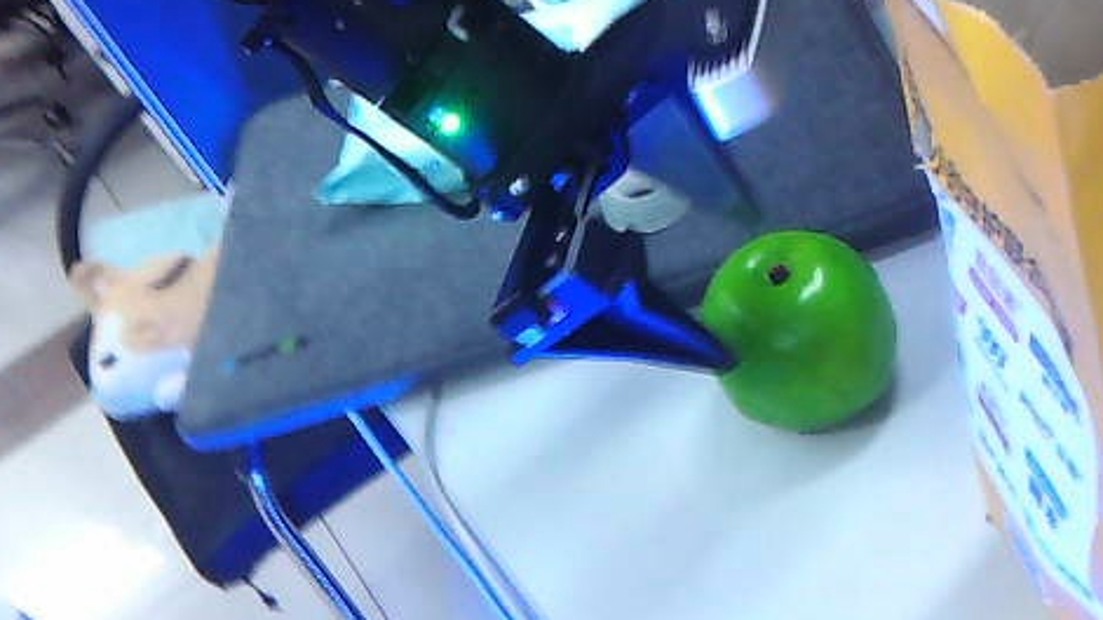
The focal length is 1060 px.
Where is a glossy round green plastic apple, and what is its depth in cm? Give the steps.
Position in the image: (796, 301)
Endpoints: (772, 232), (832, 425)
Apparent size = sqrt((832 - 772)^2 + (425 - 232)^2) = 202 px
Physical size: about 8.2 cm
Depth = focal length * physical size / apparent size = 1060 * 8.2 / 202 = 43.0 cm
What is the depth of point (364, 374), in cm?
53.1
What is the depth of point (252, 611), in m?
1.513
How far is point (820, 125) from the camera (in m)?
0.567
